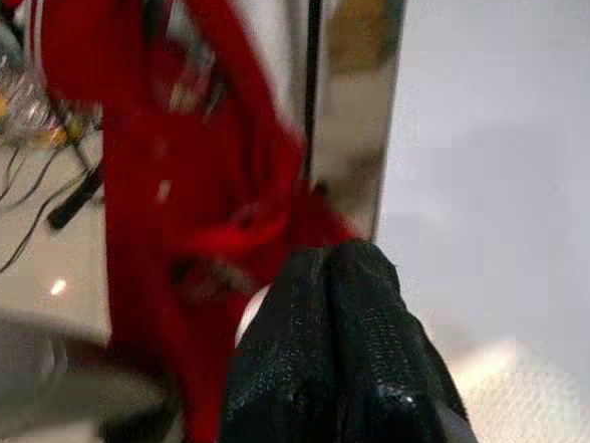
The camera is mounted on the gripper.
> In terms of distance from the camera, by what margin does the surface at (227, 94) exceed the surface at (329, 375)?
Roughly 11.2 inches.
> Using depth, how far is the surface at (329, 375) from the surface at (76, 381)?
Roughly 16.8 inches.
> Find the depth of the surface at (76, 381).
Roughly 15.6 inches.
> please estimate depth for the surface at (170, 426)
Roughly 21.8 inches.
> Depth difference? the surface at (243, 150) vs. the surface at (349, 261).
Roughly 11.5 inches.
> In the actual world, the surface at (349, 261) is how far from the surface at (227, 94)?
Roughly 11.6 inches.
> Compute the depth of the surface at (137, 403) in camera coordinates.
Roughly 19.6 inches.
